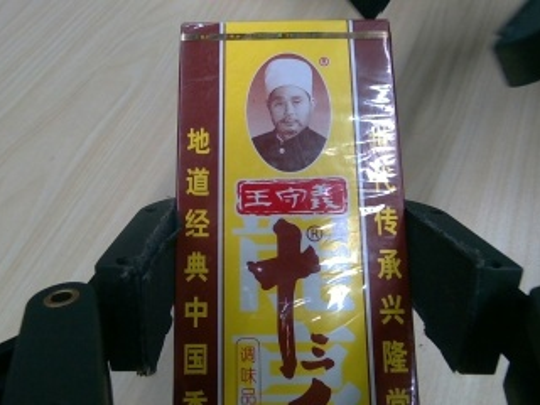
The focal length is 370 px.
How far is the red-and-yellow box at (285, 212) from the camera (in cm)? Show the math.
Actual span ≈ 5.1 cm
Endpoints: (178, 212), (402, 212)
Apparent span = 402 - 178 = 224 px
Distance from the camera = focal length · actual span / apparent span = 370 · 5.1 / 224 = 8.4 cm
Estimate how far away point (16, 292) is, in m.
0.161
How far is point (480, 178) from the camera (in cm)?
16.7
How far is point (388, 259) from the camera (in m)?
0.081
